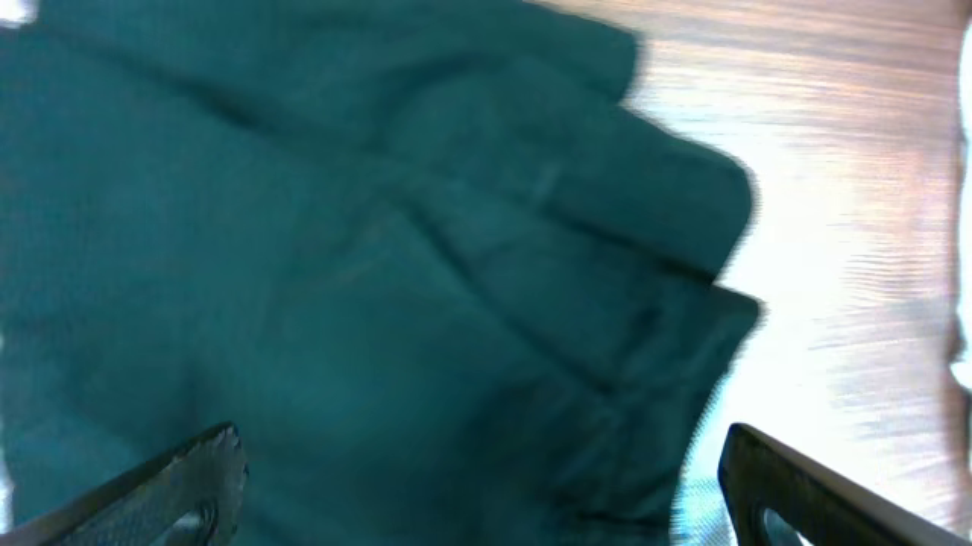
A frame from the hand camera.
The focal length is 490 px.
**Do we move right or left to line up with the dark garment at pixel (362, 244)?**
left

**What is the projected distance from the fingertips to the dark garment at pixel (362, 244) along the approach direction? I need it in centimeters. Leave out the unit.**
12.4

